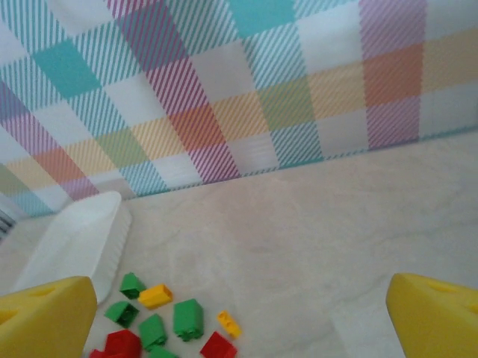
To be horizontally centred in the photo, the yellow lego at [157, 296] would need to move right.
The red block at [214, 343] is out of line with the gripper, and to fix that it must be moved in the image to the right.
To line up with the green lego at [188, 316], the gripper should sidestep left.
